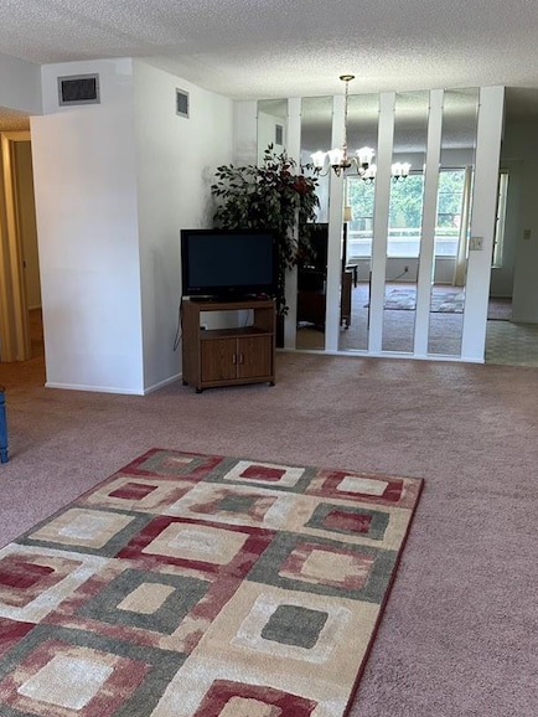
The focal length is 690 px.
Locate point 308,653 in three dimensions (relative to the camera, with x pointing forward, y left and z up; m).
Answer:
(2.19, -0.12, -0.94)

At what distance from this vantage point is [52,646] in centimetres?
217

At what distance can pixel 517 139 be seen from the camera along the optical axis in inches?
355

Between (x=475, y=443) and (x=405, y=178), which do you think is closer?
(x=475, y=443)

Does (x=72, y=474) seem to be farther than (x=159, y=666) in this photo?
Yes

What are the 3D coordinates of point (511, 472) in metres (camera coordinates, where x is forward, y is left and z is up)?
(3.81, -1.31, -0.62)

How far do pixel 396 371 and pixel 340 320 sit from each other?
1052 mm

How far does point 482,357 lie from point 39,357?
171 inches

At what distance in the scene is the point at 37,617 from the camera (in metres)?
2.34

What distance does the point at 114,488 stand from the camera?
3502mm

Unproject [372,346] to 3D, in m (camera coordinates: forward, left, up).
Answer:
(7.12, -1.05, 0.12)

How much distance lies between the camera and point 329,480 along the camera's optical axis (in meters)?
3.65

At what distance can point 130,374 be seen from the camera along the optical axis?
5.45 metres

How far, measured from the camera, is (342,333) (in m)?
7.29

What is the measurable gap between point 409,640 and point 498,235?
28.0 ft

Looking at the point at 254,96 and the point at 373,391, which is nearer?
the point at 373,391

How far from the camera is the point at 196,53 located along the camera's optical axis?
4.90 m

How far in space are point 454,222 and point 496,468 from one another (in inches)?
135

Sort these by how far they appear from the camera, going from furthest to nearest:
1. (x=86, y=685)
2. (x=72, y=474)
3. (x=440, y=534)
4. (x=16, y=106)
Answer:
(x=16, y=106), (x=72, y=474), (x=440, y=534), (x=86, y=685)

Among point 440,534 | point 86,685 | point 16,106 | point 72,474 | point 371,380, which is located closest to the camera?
point 86,685

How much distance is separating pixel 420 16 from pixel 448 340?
355 cm

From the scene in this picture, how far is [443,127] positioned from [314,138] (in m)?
1.35

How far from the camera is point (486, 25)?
4252mm
